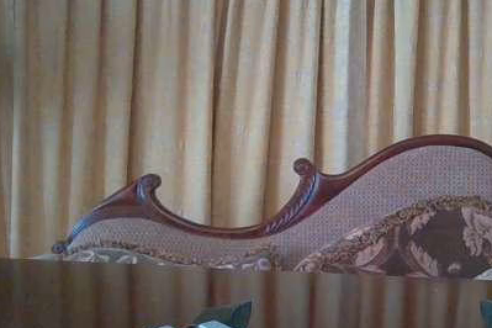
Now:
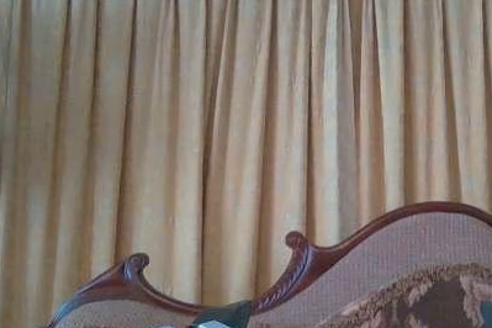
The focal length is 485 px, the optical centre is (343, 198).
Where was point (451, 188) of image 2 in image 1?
[460, 121]
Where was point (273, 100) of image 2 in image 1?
[284, 26]
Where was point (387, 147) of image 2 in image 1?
[398, 79]
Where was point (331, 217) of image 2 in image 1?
[339, 146]
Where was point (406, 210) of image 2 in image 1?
[413, 142]
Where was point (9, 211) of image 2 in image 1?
[23, 130]
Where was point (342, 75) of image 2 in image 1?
[355, 2]
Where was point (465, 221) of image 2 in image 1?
[471, 155]
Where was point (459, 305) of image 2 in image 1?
[459, 234]
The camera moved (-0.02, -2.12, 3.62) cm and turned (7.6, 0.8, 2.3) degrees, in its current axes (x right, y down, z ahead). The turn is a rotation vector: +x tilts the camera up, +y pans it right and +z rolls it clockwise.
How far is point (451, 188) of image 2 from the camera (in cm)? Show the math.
Same point in image 1: (460, 121)
Lens distortion: small
Without the rotation = (460, 121) rotated by (-7.6, -0.8, -2.3) degrees = (450, 182)
Disparity in y = 182 - 188 = -6 px, too small to triangulate
Estimated depth ~ 229.6 cm
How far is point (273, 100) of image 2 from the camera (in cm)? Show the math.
Same point in image 1: (284, 26)
Lens distortion: small
Without the rotation = (284, 26) rotated by (-7.6, -0.8, -2.3) degrees = (274, 98)
Disparity in y = 98 - 100 = -2 px, too small to triangulate
Estimated depth ~ 230.6 cm
